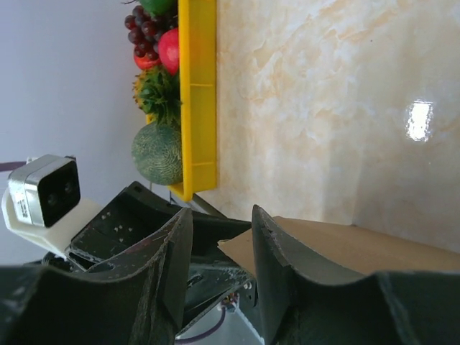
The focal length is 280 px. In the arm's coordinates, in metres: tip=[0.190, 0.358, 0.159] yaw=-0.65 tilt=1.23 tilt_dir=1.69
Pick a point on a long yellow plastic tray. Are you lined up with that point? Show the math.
Long yellow plastic tray: at (197, 14)
Going straight down, the gripper lands at: (392, 191)
Error right in the picture ≈ -0.278 m
Error up in the picture ≈ 0.220 m
Picture right, in the arm's axes = (cos(yaw), sin(yaw)) = (cos(-0.65), sin(-0.65)) = (0.796, -0.605)
Picture up, in the arm's axes = (-sin(yaw), cos(yaw)) = (0.605, 0.796)
Move = error right × picture right + error up × picture up = -0.278 × (0.796, -0.605) + 0.220 × (0.605, 0.796) = (-0.088, 0.343) m
Goal = tip + move = (0.190, 0.358) + (-0.088, 0.343) = (0.102, 0.701) m
Distance to move = √((-0.088)² + 0.343²) = 0.354 m
Lined up (within 0.02 m)? 0.354 ≥ 0.02, so no
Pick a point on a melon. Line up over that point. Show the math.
Melon: at (157, 147)
Going straight down, the gripper lands at: (392, 191)
Error right in the picture ≈ -0.330 m
Error up in the picture ≈ 0.023 m
Picture right, in the arm's axes = (cos(yaw), sin(yaw)) = (cos(-0.65), sin(-0.65)) = (0.796, -0.605)
Picture up, in the arm's axes = (-sin(yaw), cos(yaw)) = (0.605, 0.796)
Move = error right × picture right + error up × picture up = -0.330 × (0.796, -0.605) + 0.023 × (0.605, 0.796) = (-0.249, 0.218) m
Goal = tip + move = (0.190, 0.358) + (-0.249, 0.218) = (-0.059, 0.576) m
Distance to move = √((-0.249)² + 0.218²) = 0.331 m
Already lined up (within 0.02 m)? 0.331 ≥ 0.02, so no
